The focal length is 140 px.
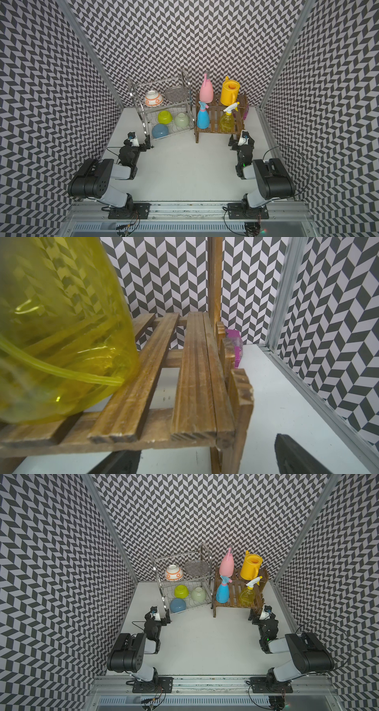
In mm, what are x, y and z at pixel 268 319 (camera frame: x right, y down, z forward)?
(268, -113, 465)

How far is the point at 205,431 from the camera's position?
0.067 metres

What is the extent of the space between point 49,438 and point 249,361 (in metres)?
0.417

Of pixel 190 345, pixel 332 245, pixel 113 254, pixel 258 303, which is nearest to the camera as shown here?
pixel 190 345

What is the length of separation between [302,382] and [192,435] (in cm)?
42.0

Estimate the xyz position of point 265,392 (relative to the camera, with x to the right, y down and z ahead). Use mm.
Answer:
(169, 77, 304)

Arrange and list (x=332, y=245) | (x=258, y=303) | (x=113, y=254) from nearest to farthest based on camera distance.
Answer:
1. (x=332, y=245)
2. (x=113, y=254)
3. (x=258, y=303)

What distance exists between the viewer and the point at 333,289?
11.13 inches

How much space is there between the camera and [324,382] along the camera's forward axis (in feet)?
1.030

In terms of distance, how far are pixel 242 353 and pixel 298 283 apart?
0.221 meters

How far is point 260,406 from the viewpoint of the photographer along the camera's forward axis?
0.896ft

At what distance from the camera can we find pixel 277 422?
0.240m

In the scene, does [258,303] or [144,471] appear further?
[258,303]

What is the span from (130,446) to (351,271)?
0.416 m

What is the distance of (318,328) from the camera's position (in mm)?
323

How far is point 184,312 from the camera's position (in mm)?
444

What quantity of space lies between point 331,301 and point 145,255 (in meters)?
0.444

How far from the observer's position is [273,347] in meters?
0.473

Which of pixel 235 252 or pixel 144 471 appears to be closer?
pixel 144 471

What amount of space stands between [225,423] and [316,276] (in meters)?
0.425

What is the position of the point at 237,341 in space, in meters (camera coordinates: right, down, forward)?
(0.139, -0.036, 0.396)

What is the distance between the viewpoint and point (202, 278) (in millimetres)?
405

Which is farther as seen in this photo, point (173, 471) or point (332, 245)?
point (332, 245)
